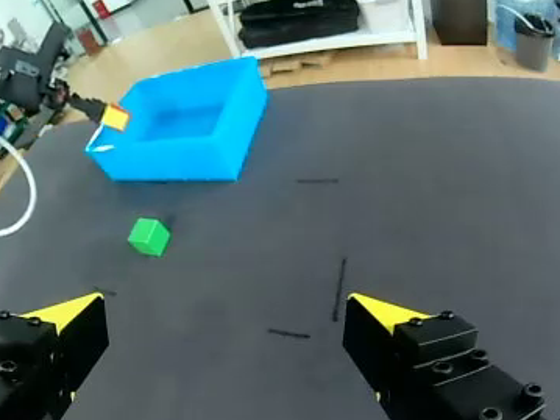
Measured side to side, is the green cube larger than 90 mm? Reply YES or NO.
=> NO.
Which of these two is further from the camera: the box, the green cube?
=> The box.
